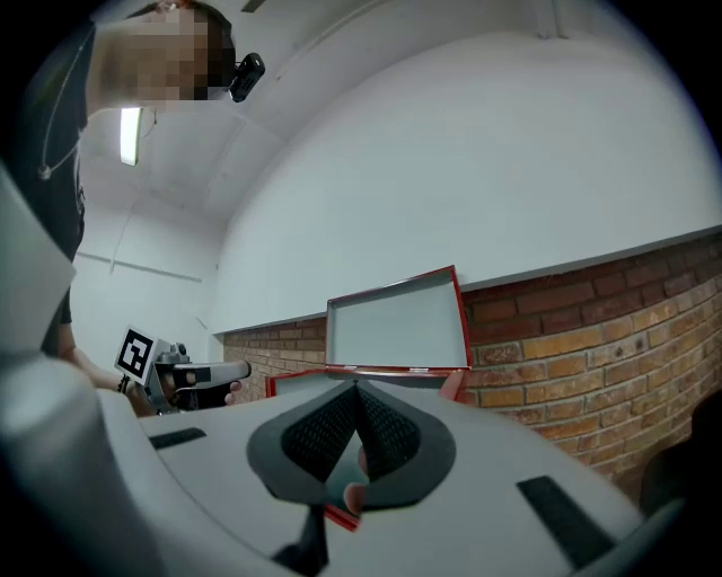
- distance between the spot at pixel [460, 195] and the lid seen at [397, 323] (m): 0.36
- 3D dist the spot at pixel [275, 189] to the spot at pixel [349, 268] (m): 1.06
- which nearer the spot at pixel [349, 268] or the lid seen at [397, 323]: lid seen at [397, 323]
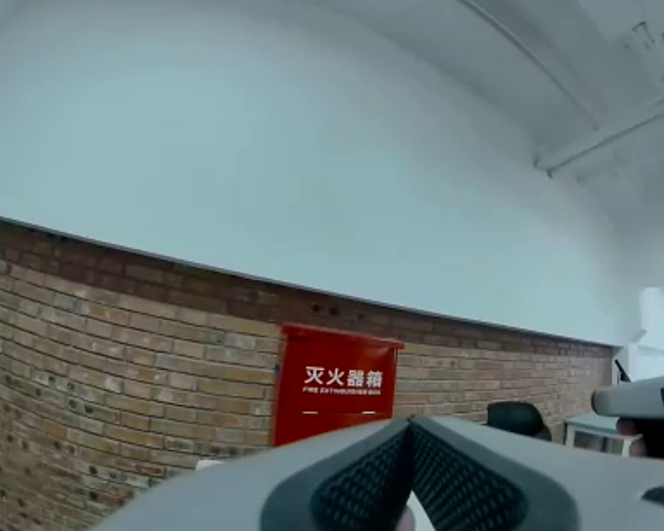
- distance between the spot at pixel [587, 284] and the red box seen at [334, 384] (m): 2.24
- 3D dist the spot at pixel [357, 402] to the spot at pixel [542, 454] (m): 0.67
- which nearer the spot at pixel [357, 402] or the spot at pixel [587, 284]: spot at pixel [357, 402]
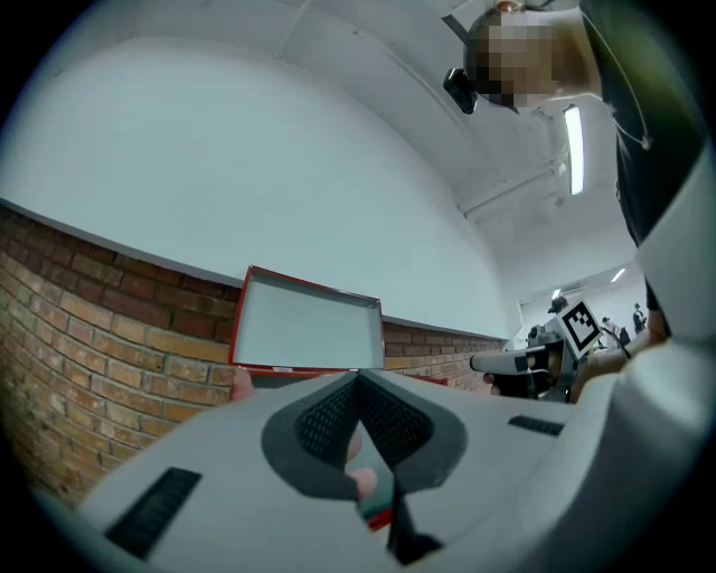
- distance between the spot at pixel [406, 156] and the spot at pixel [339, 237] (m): 1.12
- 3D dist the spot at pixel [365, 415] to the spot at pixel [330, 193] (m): 0.60
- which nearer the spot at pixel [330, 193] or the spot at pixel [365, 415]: spot at pixel [365, 415]
